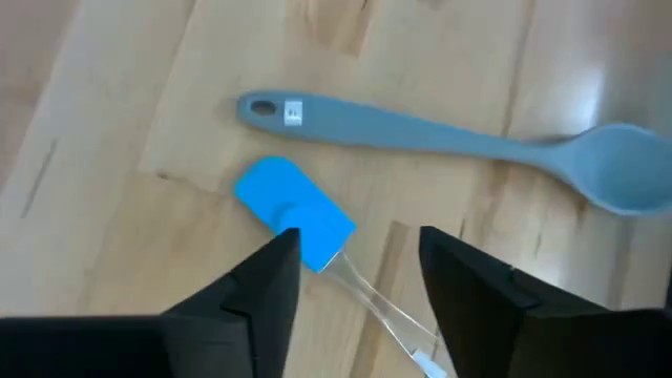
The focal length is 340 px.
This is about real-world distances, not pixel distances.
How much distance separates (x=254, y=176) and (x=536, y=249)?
0.177 meters

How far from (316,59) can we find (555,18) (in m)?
0.168

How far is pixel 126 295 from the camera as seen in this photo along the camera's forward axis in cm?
15.6

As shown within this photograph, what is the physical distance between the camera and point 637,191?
0.215 meters

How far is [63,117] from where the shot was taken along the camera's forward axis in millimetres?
153

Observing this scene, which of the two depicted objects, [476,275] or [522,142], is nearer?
[476,275]

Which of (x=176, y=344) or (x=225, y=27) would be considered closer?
(x=176, y=344)

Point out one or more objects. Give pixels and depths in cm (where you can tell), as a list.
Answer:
- grey long-handled spoon [441,137]: 18.7 cm
- clear handle [362,292]

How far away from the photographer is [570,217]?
220 mm

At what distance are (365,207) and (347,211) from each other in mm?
11

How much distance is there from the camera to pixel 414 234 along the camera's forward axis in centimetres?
19.3

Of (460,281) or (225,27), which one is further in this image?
(225,27)

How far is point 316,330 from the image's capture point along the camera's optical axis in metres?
0.177

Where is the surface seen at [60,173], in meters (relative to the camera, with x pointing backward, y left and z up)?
(-0.152, 0.123, 0.006)

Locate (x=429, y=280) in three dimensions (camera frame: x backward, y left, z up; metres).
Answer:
(-0.098, -0.027, -0.027)

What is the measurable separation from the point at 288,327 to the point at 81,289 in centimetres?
12.0

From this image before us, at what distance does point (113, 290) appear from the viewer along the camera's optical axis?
0.508 ft

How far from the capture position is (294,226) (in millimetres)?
171
